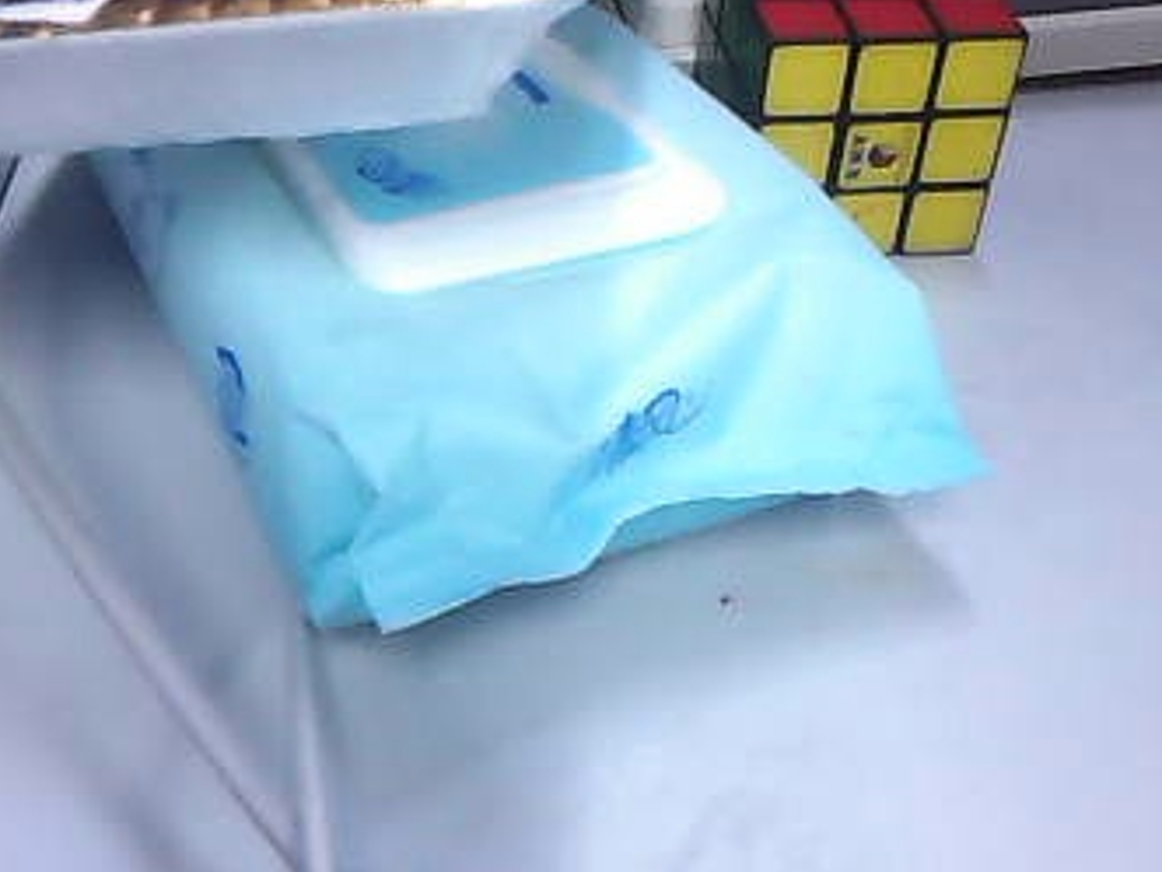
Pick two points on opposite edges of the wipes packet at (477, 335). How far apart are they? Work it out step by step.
Actual size ≈ 11.3 cm
Opposite edges: (219, 412), (853, 224)
Size in the image = √((853 - 219)² + (412 - 224)²) = 661 px
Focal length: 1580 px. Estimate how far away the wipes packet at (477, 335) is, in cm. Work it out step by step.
Distance = focal length · actual size / size in the image = 1580 · 11.3 / 661 = 27.0 cm
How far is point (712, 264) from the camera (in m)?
0.267
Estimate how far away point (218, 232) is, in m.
0.279
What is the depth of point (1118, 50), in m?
0.408
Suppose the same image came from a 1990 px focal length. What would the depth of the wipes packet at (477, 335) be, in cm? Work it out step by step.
Distance = focal length · actual size / size in the image = 1990 · 11.3 / 661 = 34.0 cm
